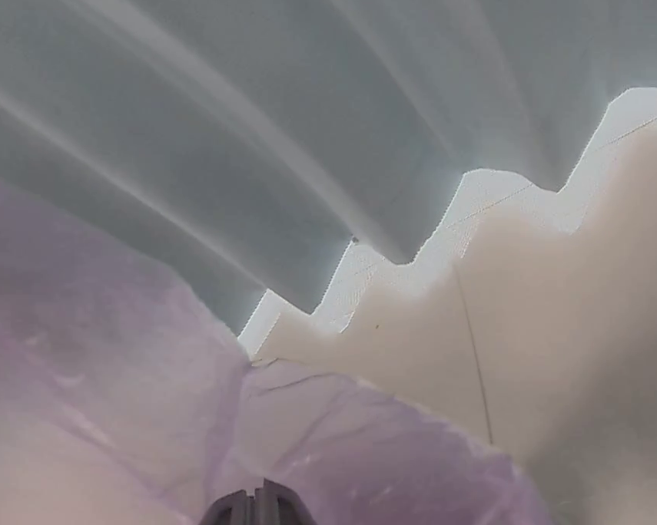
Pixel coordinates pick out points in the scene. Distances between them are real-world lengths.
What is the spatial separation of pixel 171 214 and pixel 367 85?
10.23 inches

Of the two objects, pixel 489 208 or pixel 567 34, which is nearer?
pixel 567 34

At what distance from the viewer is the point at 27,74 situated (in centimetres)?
31.4

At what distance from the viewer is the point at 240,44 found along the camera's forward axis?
319mm

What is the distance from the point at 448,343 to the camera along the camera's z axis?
1.437 feet

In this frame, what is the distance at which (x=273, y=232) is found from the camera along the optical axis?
518mm

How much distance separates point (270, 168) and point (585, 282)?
0.373 m

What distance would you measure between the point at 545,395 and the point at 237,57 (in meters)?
0.410

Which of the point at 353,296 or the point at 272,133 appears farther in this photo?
the point at 353,296

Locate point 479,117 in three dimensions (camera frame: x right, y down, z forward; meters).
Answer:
(0.161, -0.152, 0.403)

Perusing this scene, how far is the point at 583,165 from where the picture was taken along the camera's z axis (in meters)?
0.445

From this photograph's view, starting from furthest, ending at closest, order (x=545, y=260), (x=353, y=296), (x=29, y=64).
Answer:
1. (x=353, y=296)
2. (x=545, y=260)
3. (x=29, y=64)

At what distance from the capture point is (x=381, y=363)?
48.1 centimetres

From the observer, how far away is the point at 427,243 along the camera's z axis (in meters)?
0.538

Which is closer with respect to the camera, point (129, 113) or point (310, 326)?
point (129, 113)

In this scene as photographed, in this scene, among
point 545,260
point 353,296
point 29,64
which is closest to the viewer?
point 29,64

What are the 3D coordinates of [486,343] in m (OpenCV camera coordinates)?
(0.169, 0.083, 0.409)

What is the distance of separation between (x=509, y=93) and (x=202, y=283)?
50.5 centimetres

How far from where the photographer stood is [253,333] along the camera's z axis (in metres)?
0.686

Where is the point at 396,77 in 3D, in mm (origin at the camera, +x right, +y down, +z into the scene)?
(78, -198, 416)

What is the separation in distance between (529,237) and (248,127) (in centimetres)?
33.1

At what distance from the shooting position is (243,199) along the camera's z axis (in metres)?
0.483

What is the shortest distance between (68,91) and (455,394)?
51.1cm
